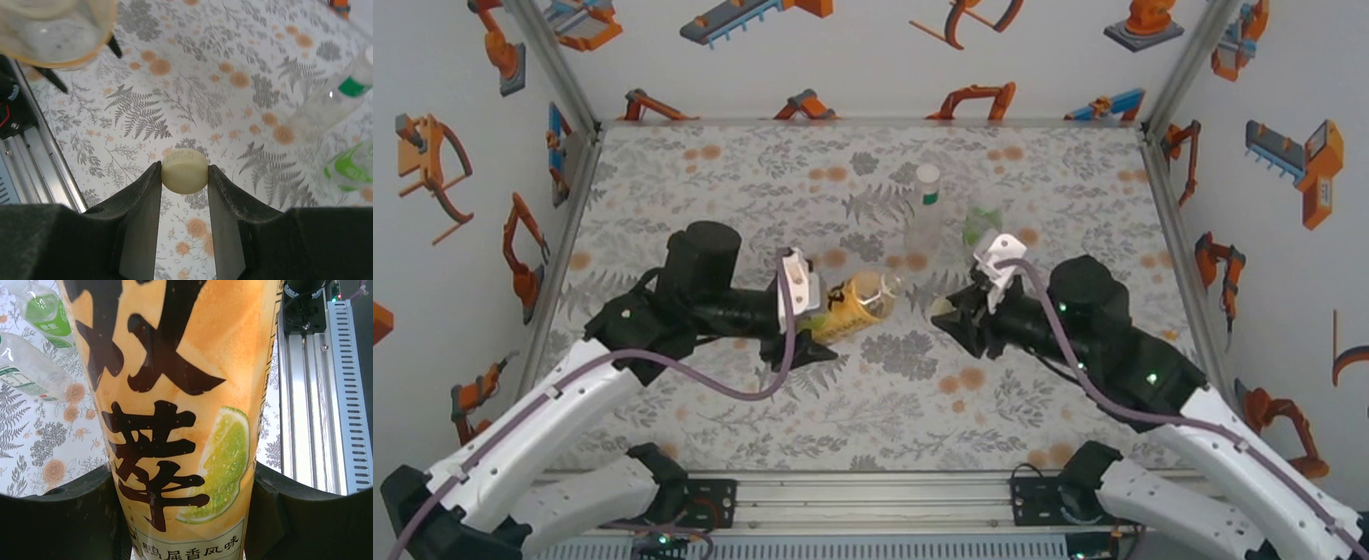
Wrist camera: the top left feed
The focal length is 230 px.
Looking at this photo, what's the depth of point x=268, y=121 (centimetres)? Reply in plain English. From where the picture was taken, point x=268, y=121 is about 45.3 cm away.
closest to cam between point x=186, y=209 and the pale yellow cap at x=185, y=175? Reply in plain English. Of the two, point x=186, y=209 and the pale yellow cap at x=185, y=175, the one nearest the camera is the pale yellow cap at x=185, y=175.
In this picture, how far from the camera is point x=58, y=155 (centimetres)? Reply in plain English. The range from the camera to point x=58, y=155 is 42.3 cm.
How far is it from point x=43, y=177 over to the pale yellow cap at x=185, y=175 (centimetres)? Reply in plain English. Point x=43, y=177 and the pale yellow cap at x=185, y=175 sit about 37.7 cm from each other.
